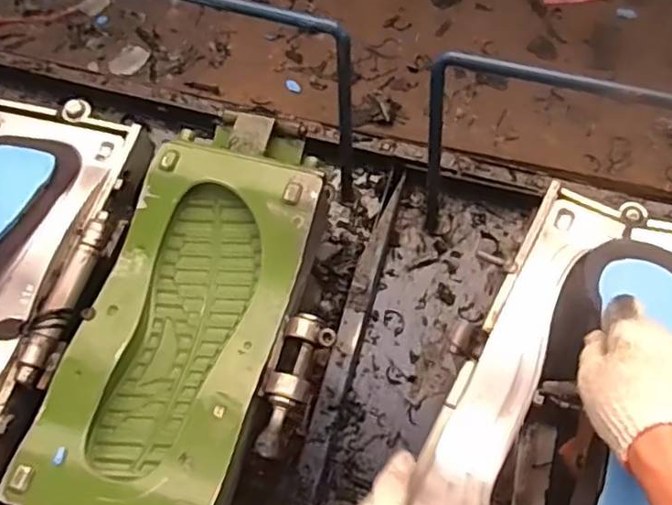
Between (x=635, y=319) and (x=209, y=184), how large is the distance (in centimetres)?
42.2

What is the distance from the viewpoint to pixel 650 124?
2.777ft

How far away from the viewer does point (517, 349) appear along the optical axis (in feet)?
1.84

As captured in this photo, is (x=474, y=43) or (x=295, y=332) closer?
(x=295, y=332)

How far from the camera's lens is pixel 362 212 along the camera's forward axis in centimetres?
82.4

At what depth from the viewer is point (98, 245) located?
2.131ft

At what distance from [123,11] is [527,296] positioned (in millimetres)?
867

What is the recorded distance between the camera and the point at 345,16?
1.00 m

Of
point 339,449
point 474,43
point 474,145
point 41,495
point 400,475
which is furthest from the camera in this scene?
point 474,43

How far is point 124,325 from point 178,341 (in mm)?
53

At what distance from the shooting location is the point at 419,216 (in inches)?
32.31

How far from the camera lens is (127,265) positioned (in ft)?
2.15

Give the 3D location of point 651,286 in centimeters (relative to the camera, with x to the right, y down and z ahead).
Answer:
(27.4, 3.0, 53.8)

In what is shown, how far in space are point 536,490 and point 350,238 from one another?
35.7 centimetres

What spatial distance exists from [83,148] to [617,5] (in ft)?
2.66

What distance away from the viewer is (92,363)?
0.62m

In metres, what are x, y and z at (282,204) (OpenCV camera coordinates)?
(-0.051, -0.047, 0.638)

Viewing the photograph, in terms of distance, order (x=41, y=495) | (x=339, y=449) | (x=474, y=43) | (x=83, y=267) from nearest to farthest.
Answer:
(x=41, y=495)
(x=83, y=267)
(x=339, y=449)
(x=474, y=43)

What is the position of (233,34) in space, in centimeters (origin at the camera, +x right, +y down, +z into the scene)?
(-15.9, -34.5, 103.1)

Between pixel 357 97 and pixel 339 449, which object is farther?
pixel 357 97

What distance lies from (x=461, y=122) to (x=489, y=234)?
0.18 metres

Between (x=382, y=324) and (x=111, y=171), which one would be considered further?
(x=382, y=324)

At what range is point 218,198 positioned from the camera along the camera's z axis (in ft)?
2.21
